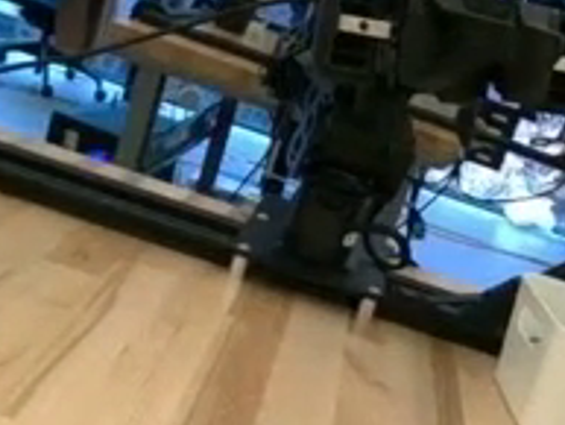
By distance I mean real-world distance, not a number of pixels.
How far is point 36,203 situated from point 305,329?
0.818 feet

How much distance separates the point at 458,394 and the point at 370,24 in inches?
10.24

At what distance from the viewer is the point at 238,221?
0.870 m

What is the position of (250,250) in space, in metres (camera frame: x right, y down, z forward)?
(-0.024, 0.031, 0.747)

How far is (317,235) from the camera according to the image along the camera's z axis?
771 mm

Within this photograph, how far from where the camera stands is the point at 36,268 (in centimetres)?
65.2

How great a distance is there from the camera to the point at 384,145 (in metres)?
0.735

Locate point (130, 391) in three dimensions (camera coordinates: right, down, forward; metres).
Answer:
(-0.083, 0.099, 0.522)

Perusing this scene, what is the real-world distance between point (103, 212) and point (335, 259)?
0.191m

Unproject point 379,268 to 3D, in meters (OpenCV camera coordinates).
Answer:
(0.082, 0.048, 0.794)

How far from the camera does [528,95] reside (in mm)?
574

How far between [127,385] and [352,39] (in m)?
0.254

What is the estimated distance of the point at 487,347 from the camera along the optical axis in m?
0.768

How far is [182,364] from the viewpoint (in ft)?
1.890

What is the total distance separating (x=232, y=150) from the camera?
3.586 meters

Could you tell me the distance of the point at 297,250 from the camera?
777 mm
